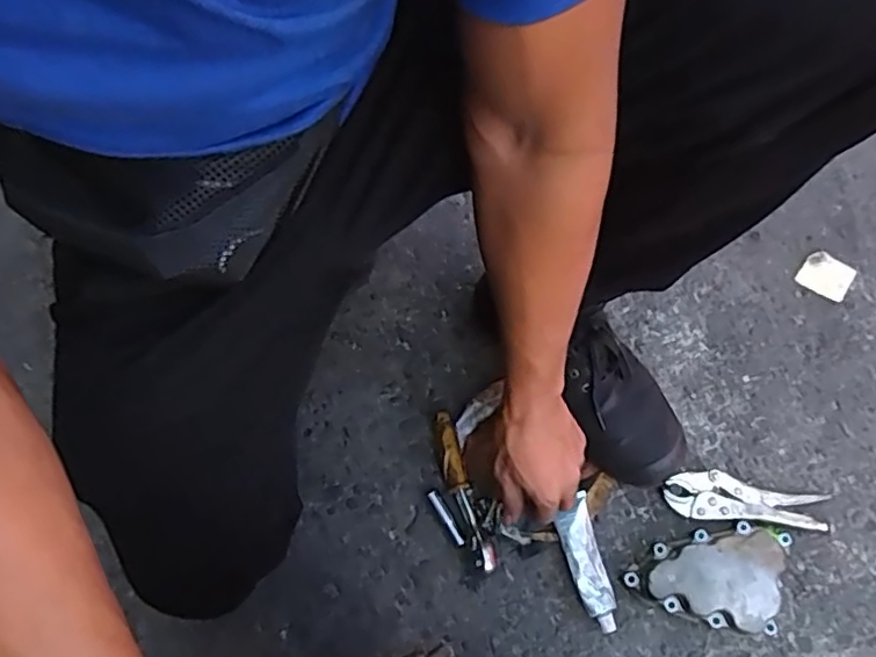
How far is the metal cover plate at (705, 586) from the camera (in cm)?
68.2
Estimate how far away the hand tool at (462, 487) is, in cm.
71.2
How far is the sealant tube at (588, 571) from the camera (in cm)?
69.0
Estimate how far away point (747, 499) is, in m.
0.709
